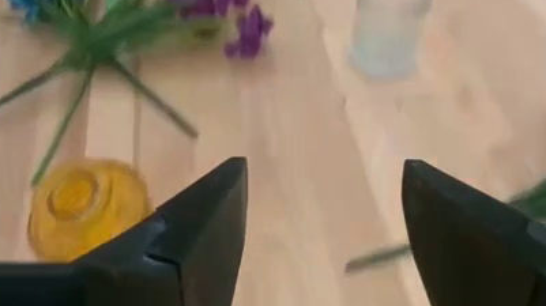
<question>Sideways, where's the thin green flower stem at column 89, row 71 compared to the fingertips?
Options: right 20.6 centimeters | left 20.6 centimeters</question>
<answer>left 20.6 centimeters</answer>
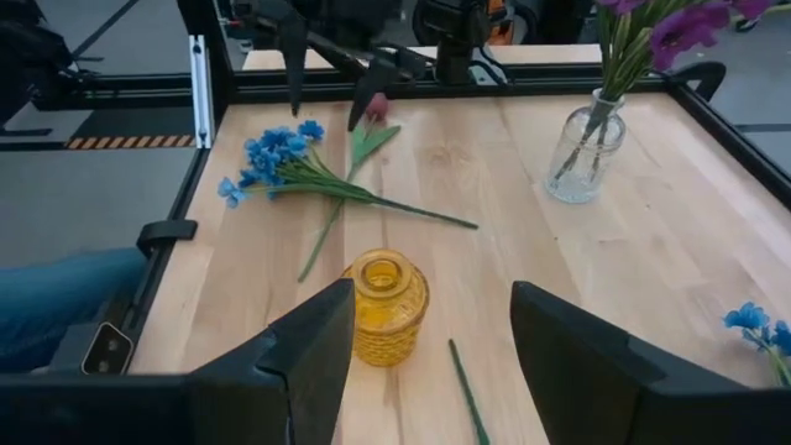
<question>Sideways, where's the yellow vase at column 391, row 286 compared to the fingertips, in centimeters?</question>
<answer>Left 1.5 centimeters</answer>
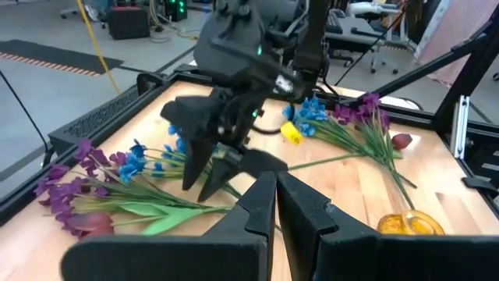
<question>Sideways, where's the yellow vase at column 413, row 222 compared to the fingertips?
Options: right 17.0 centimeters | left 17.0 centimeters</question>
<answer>right 17.0 centimeters</answer>
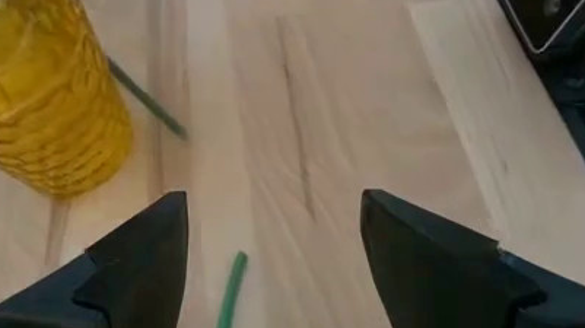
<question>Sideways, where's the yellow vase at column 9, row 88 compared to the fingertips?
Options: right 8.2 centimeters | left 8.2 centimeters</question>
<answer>left 8.2 centimeters</answer>
